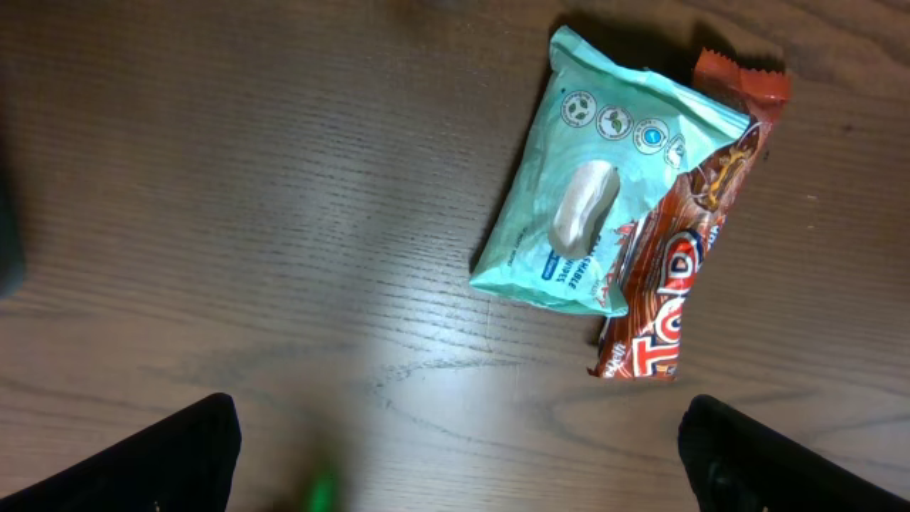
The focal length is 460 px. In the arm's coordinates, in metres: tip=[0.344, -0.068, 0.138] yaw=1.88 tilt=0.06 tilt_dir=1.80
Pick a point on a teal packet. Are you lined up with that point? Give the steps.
Teal packet: pixel (627, 128)
Where the gripper would land: (438, 191)
Gap right in the image ≈ 0.073 m
Gap up in the image ≈ 0.039 m
Image right, in the arm's axes = (cos(yaw), sin(yaw)) = (cos(1.88), sin(1.88)) = (-0.304, 0.953)
Image up, in the arm's axes = (-sin(yaw), cos(yaw)) = (-0.953, -0.304)
Move = gap right * image right + gap up * image up = 0.073 * (-0.304, 0.953) + 0.039 * (-0.953, -0.304) = (-0.059, 0.058) m
Goal = tip + move = (0.344, -0.068) + (-0.059, 0.058) = (0.285, -0.010) m
Length of the move = sqrt((-0.059)^2 + 0.058^2) = 0.083 m
Lined up (within 0.02 m)? 0.083 >= 0.02, so no
